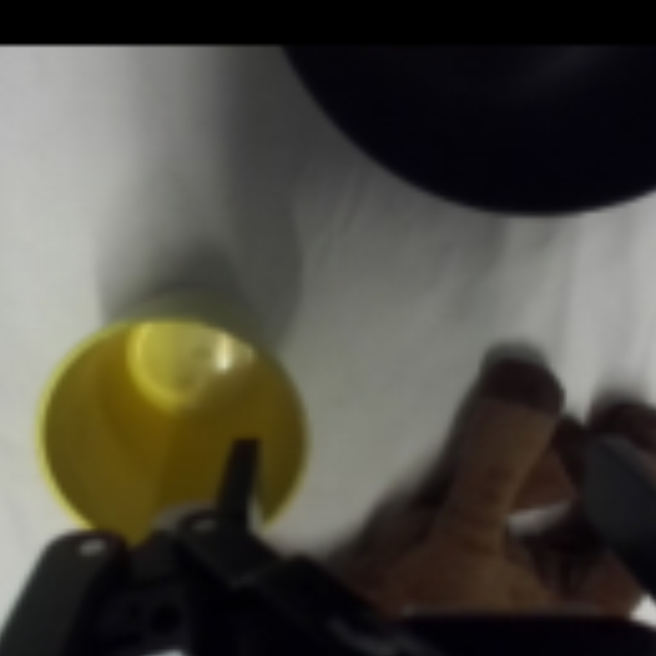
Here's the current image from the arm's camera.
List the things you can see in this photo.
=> A yellow cup, a dark round object, a hand, a black gripper and a white cloth-like surface are in view.
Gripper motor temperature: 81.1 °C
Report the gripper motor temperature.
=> 81.1 °C
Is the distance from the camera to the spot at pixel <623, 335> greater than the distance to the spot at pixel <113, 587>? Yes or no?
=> yes
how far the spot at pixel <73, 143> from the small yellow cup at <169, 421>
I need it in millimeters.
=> roughly 111 millimetres
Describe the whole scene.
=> A black gripper reaches toward an open yellow cup on a pale, slightly wrinkled surface. A large dark object with a curved edge sits at the top right, and a person's hand is at the lower right. The lighting is dim, with soft shadows on the surface.
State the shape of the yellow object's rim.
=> Round, like a circle
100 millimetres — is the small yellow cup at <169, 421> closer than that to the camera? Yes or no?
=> no
